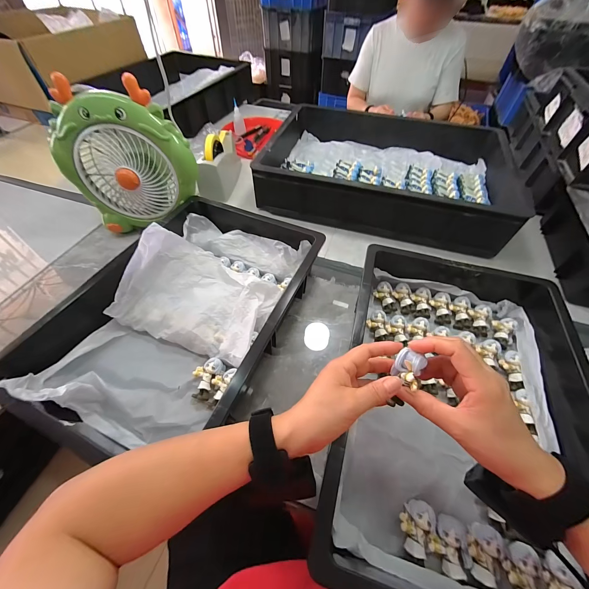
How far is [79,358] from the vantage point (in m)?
0.42

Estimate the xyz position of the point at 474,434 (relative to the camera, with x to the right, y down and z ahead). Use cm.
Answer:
(15.5, 12.1, 22.3)

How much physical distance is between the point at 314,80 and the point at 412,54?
1430 millimetres

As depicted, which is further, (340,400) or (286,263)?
(286,263)

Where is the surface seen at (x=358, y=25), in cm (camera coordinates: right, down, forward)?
(39.9, -168.4, 161.7)

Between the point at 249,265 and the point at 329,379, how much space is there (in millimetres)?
333

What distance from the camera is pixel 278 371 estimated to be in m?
0.42

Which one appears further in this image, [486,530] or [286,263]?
[286,263]

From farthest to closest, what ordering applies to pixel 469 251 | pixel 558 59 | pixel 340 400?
pixel 558 59 → pixel 469 251 → pixel 340 400

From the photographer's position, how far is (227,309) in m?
0.45

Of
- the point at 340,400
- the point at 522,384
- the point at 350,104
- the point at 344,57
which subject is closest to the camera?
the point at 340,400

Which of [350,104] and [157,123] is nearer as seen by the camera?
[157,123]

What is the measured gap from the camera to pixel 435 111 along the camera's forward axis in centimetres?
99.4

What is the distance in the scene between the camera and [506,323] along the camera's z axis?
0.45m

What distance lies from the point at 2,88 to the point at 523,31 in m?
2.40

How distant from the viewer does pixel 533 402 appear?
1.195 feet

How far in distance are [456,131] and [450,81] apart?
40.9 cm

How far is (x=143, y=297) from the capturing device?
1.536ft

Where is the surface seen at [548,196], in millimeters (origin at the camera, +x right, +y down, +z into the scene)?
(612, -236, 622)

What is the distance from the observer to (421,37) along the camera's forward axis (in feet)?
3.01

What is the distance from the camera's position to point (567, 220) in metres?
0.55

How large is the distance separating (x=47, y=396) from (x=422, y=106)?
140.0 centimetres

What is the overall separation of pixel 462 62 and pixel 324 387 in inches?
50.31
